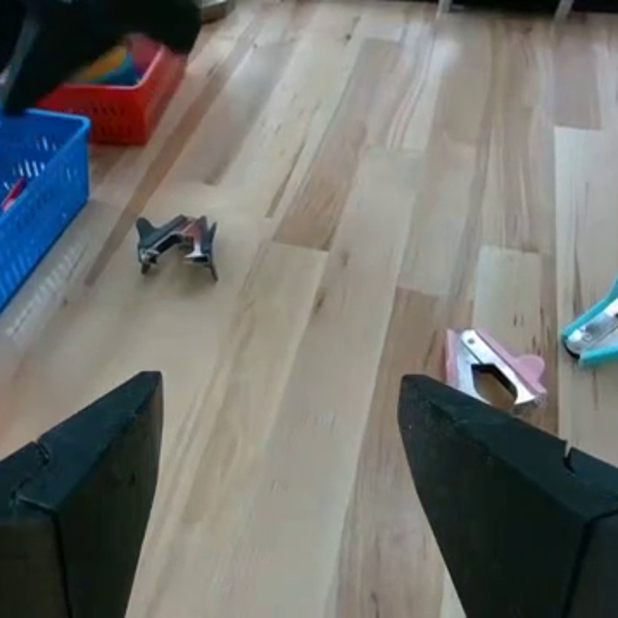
### If you stood behind the lens, would the teal staple remover at [599, 342] be on your right compared to the pink staple remover at [477, 353]?
Yes.

### Sweeping your gaze from the left side of the picture, which of the teal staple remover at [599, 342] or the pink staple remover at [477, 353] would you notice earlier?
The pink staple remover.

